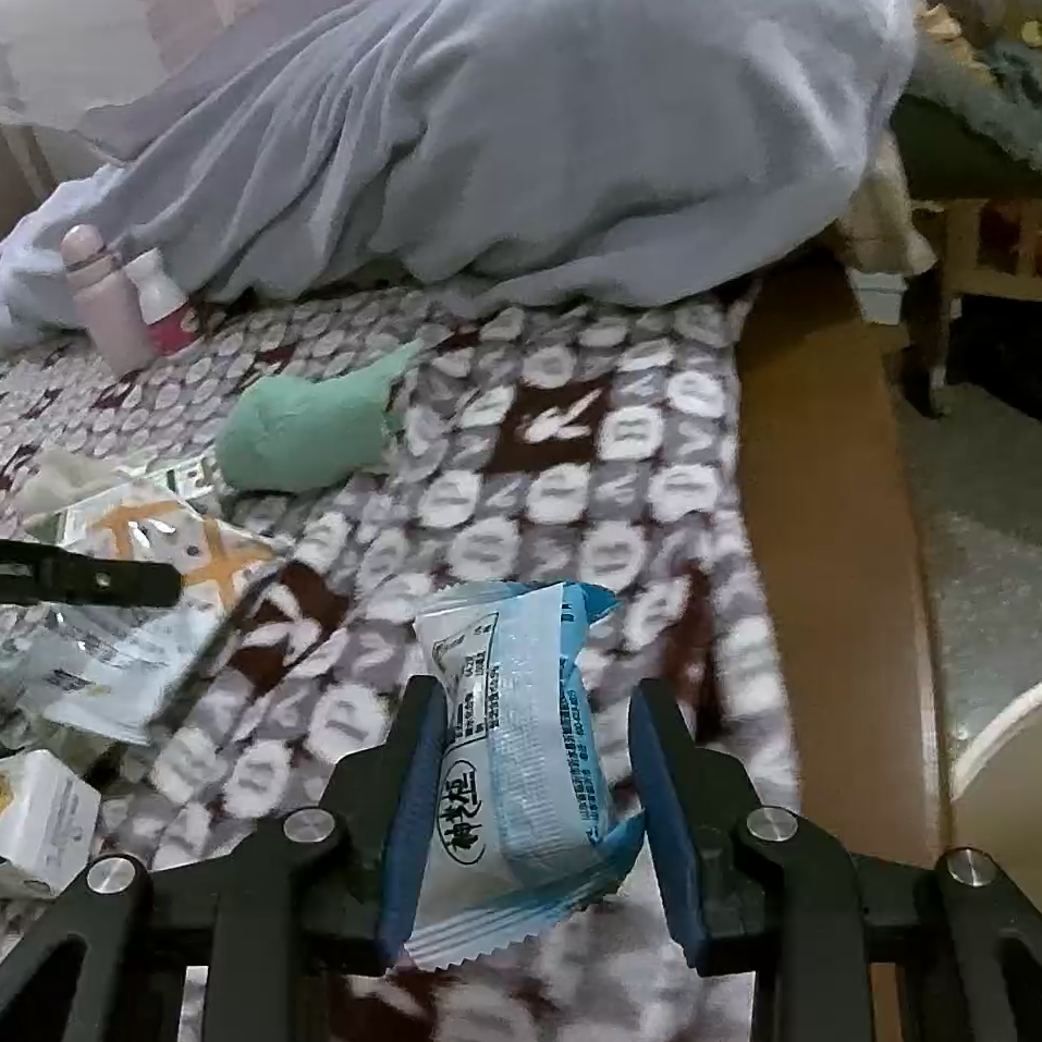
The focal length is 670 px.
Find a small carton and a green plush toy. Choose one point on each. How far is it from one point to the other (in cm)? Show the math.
Small carton: pixel (3, 823), depth ≈ 16.3 cm
Green plush toy: pixel (293, 436), depth ≈ 29.7 cm
Difference in the image plane ≈ 16.2 cm
Depth difference = 29.7 - 16.3 = 13.4 cm
Straight-line distance = √(difference in the image plane² + depth difference²) = √(16.2² + 13.4²) = 21.0 cm
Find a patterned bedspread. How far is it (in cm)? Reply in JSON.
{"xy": [560, 445], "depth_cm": 27.3}
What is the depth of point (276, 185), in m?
0.416
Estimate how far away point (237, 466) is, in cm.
32.3
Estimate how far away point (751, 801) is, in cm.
8.2
